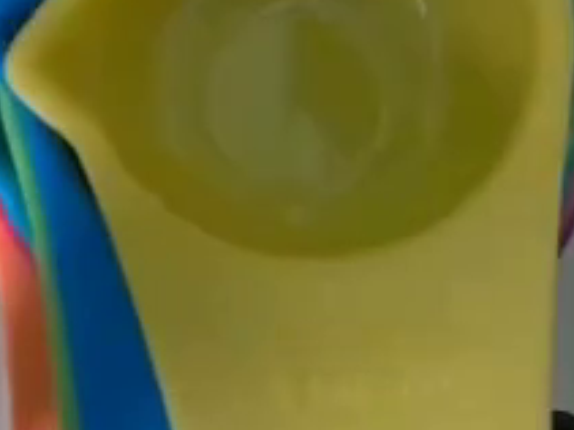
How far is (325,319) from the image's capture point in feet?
0.299

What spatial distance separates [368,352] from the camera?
0.297 ft

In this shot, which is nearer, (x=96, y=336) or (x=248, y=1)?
(x=96, y=336)

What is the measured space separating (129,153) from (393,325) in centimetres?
3.5

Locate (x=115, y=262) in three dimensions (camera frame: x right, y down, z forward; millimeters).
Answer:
(-18, 5, 93)

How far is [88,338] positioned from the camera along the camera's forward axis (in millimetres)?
91

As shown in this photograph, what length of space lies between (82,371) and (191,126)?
0.036 metres

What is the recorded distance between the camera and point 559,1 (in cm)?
10.1

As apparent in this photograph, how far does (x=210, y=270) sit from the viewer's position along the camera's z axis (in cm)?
9.2

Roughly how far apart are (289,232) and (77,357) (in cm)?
2.7

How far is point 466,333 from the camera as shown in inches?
3.62

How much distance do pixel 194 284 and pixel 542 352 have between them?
0.036 m

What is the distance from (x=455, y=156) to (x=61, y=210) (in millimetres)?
45

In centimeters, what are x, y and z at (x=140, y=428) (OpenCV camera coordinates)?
(-1.5, 2.2, 8.8)

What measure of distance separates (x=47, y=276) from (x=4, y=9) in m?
0.033

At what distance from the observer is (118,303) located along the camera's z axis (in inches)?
3.61

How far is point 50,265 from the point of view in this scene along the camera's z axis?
94 mm

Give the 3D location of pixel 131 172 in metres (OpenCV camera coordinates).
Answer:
(-0.017, -0.005, 0.097)

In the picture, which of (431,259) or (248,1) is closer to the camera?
(431,259)

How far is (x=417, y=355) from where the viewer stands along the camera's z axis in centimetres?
9.1
